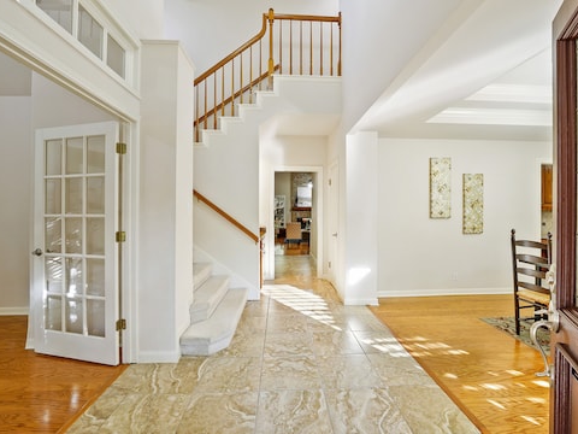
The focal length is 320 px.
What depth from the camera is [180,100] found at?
271 centimetres

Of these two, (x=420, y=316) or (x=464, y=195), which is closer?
(x=420, y=316)

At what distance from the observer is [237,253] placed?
14.9 ft

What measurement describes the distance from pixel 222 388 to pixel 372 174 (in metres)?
3.08

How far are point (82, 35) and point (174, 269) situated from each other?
5.52 feet

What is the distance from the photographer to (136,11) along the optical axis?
280cm

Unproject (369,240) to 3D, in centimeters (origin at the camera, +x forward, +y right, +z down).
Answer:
(425, 107, 31)

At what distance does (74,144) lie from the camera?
2.69 m

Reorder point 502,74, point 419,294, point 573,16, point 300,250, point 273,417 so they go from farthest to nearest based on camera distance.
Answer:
1. point 300,250
2. point 419,294
3. point 502,74
4. point 273,417
5. point 573,16

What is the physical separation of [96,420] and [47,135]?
2.24 m

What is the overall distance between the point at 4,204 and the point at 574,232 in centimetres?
506

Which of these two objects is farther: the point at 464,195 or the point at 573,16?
the point at 464,195

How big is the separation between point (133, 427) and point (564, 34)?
2.64m

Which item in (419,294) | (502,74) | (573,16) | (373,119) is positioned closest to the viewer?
(573,16)

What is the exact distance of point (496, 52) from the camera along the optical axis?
80.7 inches

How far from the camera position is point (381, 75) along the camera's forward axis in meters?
2.76

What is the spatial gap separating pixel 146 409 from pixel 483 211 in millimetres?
4842

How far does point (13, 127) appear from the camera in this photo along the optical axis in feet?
12.4

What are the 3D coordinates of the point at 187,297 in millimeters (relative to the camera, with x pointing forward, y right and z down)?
(2988, -935, 740)

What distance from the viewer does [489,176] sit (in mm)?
4753

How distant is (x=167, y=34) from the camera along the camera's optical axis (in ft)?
19.7

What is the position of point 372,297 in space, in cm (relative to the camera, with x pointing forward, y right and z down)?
(425, 111, 106)
